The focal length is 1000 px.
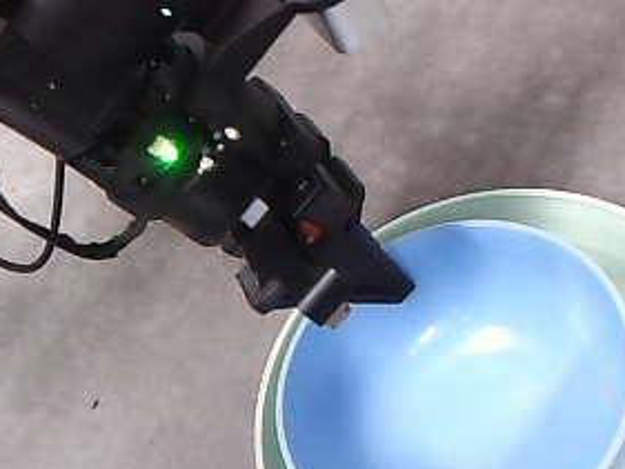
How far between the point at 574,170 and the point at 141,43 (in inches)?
9.72

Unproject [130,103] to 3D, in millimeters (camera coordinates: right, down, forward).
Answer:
(-57, -41, 310)

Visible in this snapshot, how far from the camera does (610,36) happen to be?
506 mm

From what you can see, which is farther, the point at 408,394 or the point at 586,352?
the point at 408,394

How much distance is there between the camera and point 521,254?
40.1 cm

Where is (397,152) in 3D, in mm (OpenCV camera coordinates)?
(43, -42, 516)

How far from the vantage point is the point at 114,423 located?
0.487m

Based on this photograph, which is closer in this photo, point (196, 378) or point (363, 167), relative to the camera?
point (196, 378)

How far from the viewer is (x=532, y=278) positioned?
1.321 feet

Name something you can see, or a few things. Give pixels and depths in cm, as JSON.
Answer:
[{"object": "bowl", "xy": [454, 398], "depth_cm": 41.5}]

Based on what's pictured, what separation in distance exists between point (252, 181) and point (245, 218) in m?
0.016

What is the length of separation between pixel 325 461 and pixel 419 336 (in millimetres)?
69

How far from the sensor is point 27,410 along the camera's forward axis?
1.678ft

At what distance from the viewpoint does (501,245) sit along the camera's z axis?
404 mm

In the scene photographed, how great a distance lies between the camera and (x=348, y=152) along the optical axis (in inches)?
20.81

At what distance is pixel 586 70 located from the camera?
50.0 cm

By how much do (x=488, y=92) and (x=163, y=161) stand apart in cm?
24.3

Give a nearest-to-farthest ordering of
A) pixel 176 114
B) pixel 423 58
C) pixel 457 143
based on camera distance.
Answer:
pixel 176 114, pixel 457 143, pixel 423 58
